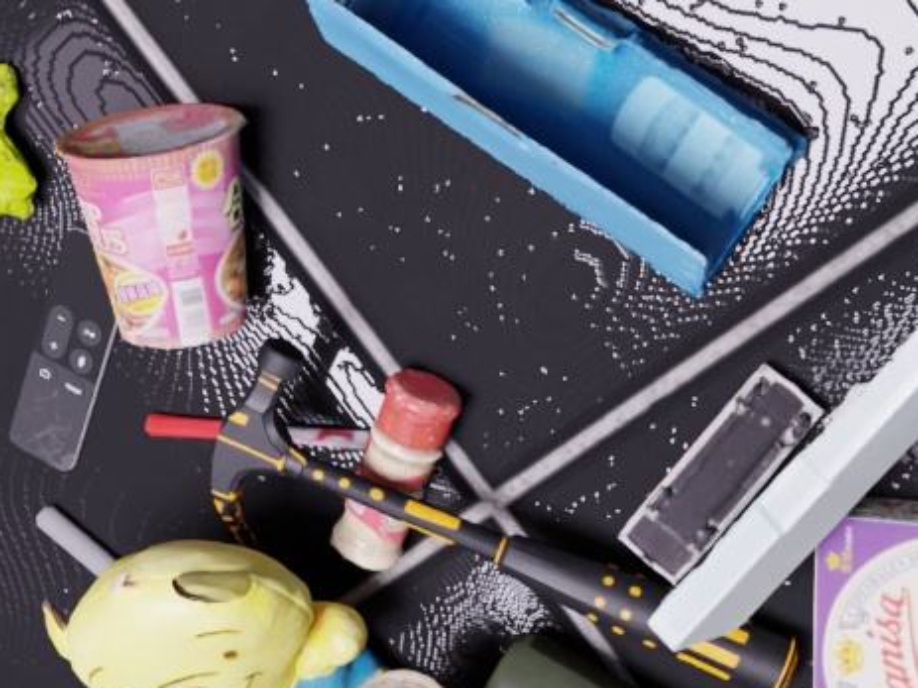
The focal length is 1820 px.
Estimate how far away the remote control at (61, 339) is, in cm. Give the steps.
Edge pixels: (87, 237), (27, 454)
Physical size across the line of sight: about 13.0 cm
Size in pixels = sqrt((87 - 27)^2 + (454 - 237)^2) = 225 px
Distance = focal length * physical size / size in pixels = 1820 * 13.0 / 225 = 105.2 cm
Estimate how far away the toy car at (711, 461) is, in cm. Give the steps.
Edge pixels: (796, 386), (644, 563)
Physical size across the line of sight: about 11.6 cm
Size in pixels = sqrt((796 - 644)^2 + (563 - 386)^2) = 233 px
Distance = focal length * physical size / size in pixels = 1820 * 11.6 / 233 = 90.6 cm
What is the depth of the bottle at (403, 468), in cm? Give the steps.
Edge pixels: (433, 373), (355, 566)
Physical size across the line of sight: about 11.1 cm
Size in pixels = sqrt((433 - 355)^2 + (566 - 373)^2) = 208 px
Distance = focal length * physical size / size in pixels = 1820 * 11.1 / 208 = 97.1 cm
